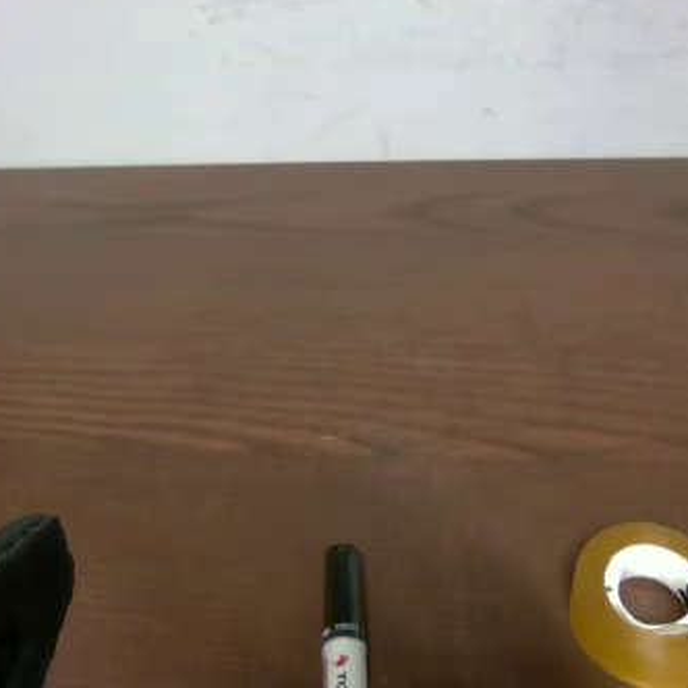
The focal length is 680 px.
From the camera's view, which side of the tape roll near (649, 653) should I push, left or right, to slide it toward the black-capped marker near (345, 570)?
Right
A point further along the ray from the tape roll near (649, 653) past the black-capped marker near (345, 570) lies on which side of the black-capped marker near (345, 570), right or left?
Left
